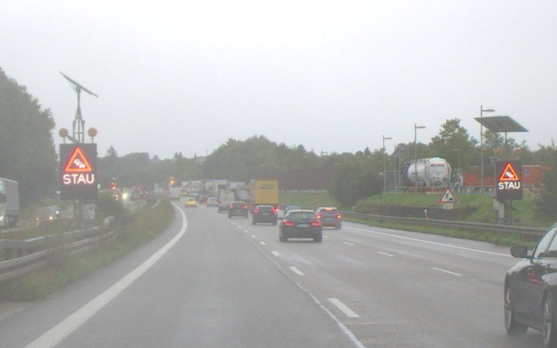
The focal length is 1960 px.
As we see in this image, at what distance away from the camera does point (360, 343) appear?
2234 cm

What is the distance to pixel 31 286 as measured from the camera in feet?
106

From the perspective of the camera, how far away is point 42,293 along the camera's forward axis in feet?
105

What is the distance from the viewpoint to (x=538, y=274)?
18878mm

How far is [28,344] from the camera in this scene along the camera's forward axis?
21994 mm

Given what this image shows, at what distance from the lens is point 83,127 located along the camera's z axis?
237 ft
